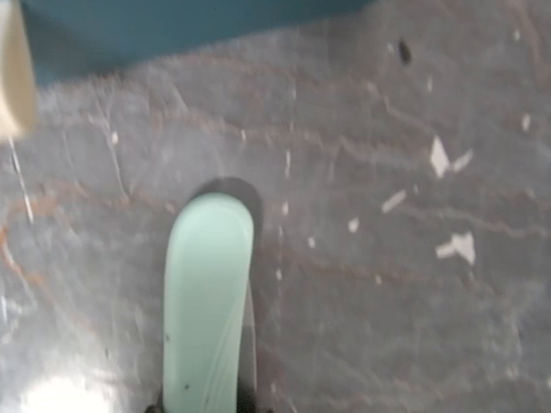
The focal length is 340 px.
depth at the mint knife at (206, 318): 3 in
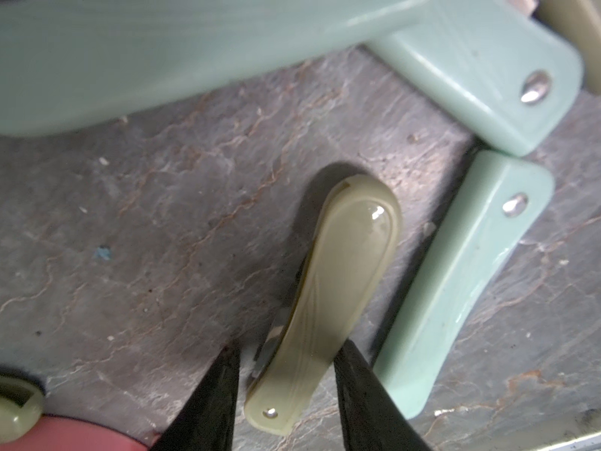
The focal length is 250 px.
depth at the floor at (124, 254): 3 in
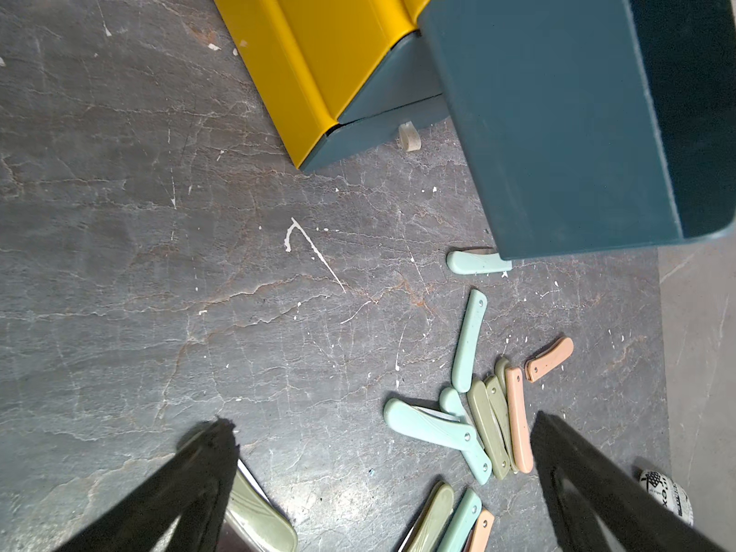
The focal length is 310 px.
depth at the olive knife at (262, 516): 8 in
